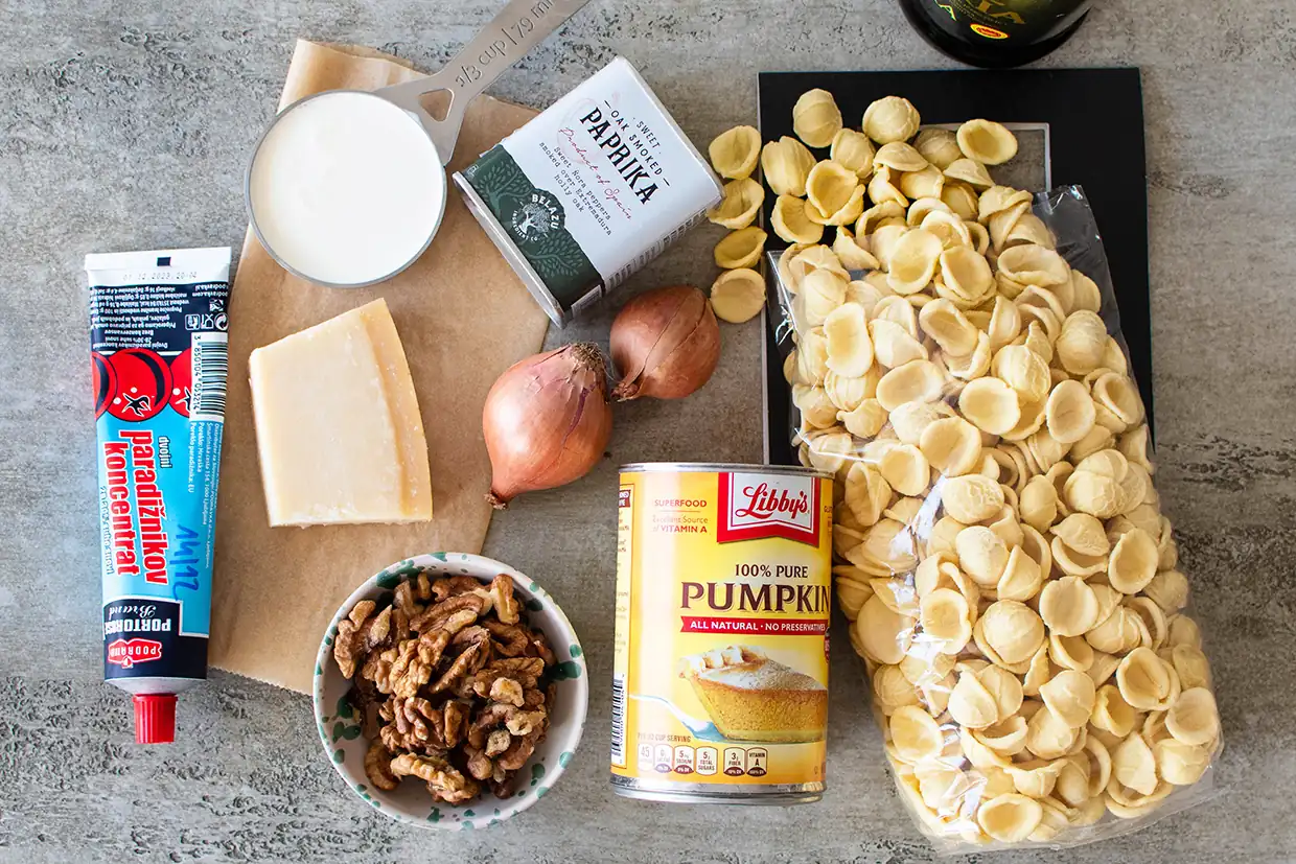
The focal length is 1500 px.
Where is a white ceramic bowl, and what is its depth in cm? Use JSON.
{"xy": [415, 793], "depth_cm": 51.1}
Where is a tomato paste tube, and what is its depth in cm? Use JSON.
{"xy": [160, 465], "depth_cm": 52.7}
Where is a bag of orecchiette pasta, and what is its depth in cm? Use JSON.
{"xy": [989, 498], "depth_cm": 49.9}
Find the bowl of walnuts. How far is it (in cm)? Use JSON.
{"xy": [452, 692], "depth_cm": 49.8}
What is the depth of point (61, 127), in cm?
56.5
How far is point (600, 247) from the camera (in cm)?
52.9
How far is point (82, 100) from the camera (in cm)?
56.5
